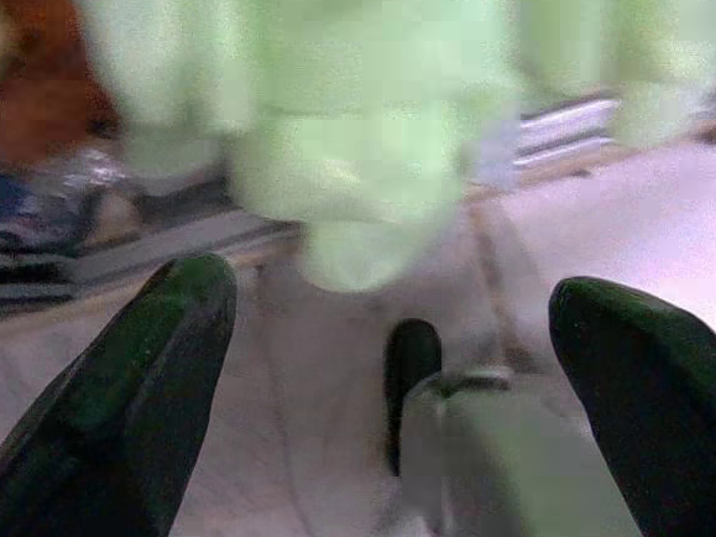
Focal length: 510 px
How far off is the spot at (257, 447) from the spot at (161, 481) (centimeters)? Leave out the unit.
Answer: 62.2
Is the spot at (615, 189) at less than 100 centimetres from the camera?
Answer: Yes.
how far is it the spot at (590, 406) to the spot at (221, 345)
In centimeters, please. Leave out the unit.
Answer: 6.7
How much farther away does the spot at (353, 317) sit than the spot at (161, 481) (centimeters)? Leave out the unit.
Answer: 57.2
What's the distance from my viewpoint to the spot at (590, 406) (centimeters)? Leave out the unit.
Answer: 8.9
